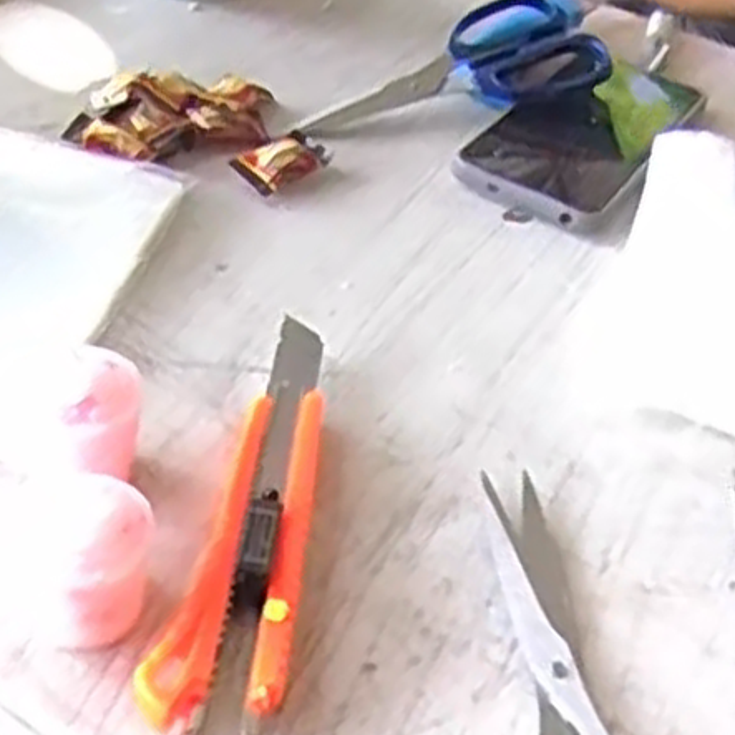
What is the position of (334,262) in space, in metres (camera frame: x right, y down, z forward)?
(-0.014, -0.045, 0.507)

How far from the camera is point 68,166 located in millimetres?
515

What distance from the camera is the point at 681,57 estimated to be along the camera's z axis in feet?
2.263

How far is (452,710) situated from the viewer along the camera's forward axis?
357 millimetres

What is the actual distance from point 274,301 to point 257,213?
0.210ft

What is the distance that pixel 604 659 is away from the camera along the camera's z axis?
373mm

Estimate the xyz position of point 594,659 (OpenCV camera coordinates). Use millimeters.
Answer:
(69, 89, 373)

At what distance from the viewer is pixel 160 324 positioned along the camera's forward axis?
0.458 meters

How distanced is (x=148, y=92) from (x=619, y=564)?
32.0 centimetres

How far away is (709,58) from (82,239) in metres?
0.411

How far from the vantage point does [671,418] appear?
454 millimetres

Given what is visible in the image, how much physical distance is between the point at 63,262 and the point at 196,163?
10.0cm

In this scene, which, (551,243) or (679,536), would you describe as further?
(551,243)

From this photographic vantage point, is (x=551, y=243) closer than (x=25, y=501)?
No

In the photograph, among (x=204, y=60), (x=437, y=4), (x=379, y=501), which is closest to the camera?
(x=379, y=501)

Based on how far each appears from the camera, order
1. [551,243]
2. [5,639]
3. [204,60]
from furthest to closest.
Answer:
[204,60]
[551,243]
[5,639]

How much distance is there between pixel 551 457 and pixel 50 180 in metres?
0.245

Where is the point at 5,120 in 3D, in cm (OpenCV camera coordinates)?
(-17.3, -11.8, 54.9)

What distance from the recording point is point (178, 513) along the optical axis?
0.390 m

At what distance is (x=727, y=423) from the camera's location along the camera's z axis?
18.06 inches

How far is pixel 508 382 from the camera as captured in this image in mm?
466

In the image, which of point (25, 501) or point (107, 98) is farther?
point (107, 98)

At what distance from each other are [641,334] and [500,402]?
0.076m
